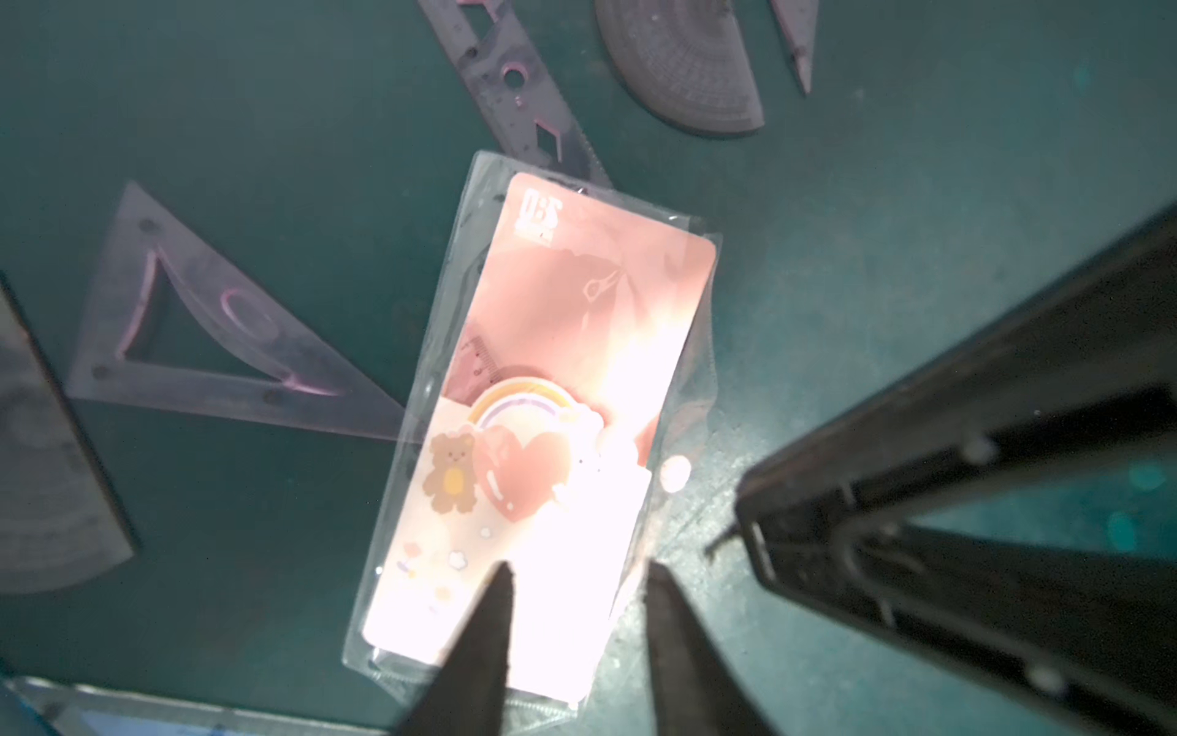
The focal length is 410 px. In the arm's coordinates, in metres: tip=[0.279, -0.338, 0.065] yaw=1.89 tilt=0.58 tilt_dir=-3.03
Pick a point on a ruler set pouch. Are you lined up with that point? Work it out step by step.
Ruler set pouch: pixel (566, 381)
Spot straight below the gripper: (566, 529)
Gap right in the image ≈ 0.000 m
Gap up in the image ≈ 0.047 m
Image right, in the arm's axes = (cos(yaw), sin(yaw)) = (cos(1.89), sin(1.89)) = (-0.314, 0.949)
Image up, in the arm's axes = (-sin(yaw), cos(yaw)) = (-0.949, -0.314)
Move = gap right * image right + gap up * image up = 0.000 * (-0.314, 0.949) + 0.047 * (-0.949, -0.314) = (-0.045, -0.015) m
New position = tip + move = (0.279, -0.338) + (-0.045, -0.015) = (0.234, -0.353) m
Length of the move = sqrt((-0.045)^2 + (-0.015)^2) = 0.047 m
Lined up (within 0.02 m)? 0.047 >= 0.02, so no
